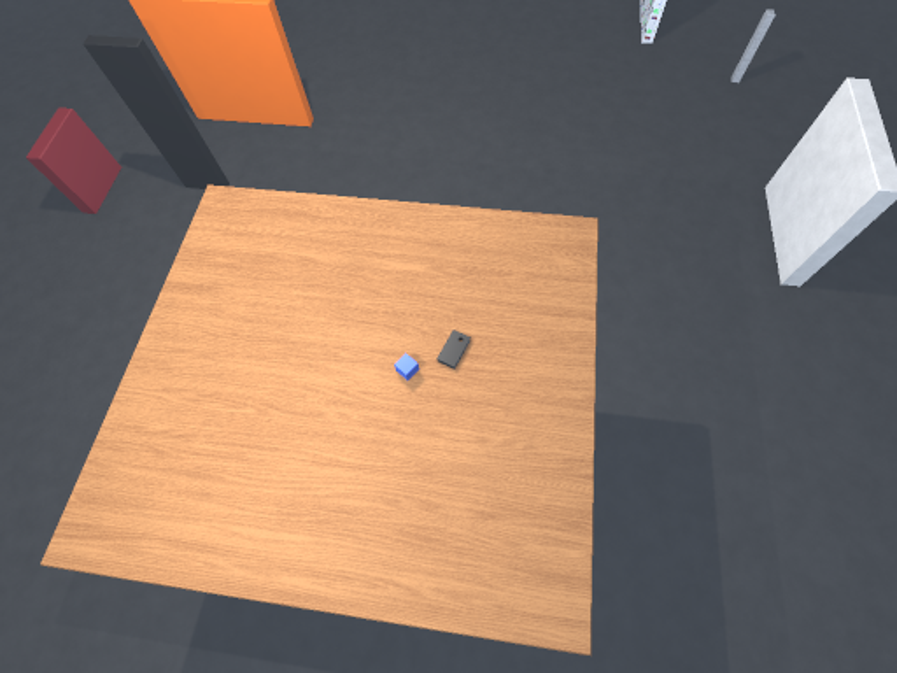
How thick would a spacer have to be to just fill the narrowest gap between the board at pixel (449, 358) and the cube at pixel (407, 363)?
approximately 4.0 centimeters
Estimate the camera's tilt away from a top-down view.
approximately 26 degrees
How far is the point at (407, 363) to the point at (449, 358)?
approximately 8.8 centimeters
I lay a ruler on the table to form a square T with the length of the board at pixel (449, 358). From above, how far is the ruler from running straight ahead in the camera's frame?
approximately 63 degrees
